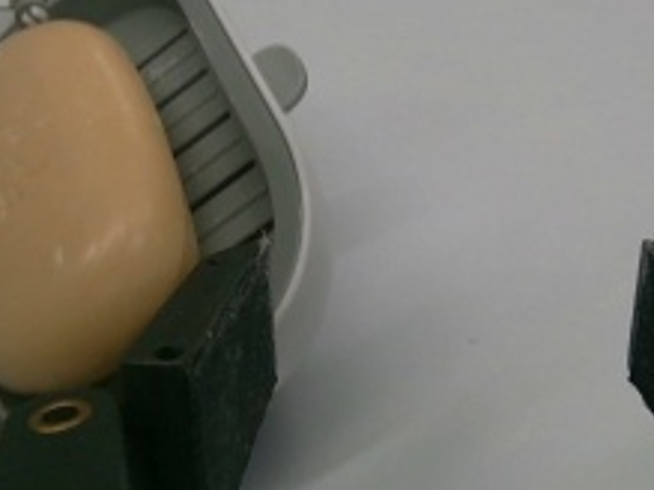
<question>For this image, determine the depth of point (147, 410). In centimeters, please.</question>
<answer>approximately 6.9 cm</answer>
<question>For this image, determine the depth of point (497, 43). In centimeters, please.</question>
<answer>approximately 23.8 cm</answer>
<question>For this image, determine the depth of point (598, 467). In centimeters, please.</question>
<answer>approximately 15.1 cm</answer>
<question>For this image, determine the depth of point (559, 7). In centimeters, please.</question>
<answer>approximately 25.0 cm</answer>
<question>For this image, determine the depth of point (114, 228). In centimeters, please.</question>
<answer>approximately 11.0 cm</answer>
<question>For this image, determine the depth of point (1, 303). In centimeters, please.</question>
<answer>approximately 11.2 cm</answer>
